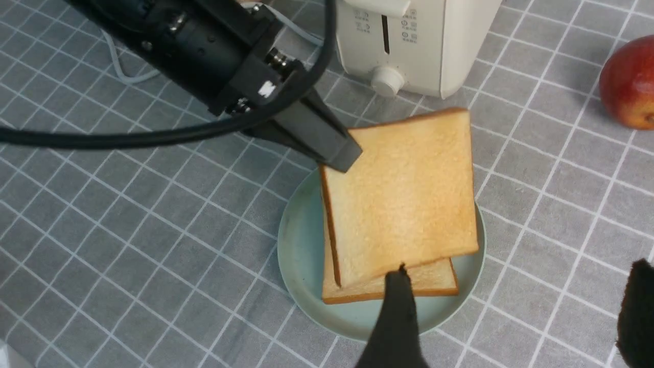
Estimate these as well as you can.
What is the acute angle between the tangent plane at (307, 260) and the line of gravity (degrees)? 85 deg
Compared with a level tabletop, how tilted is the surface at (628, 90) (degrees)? 62 deg
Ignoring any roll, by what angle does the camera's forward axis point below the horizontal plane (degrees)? 61 deg
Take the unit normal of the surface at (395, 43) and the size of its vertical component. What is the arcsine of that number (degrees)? 2 deg
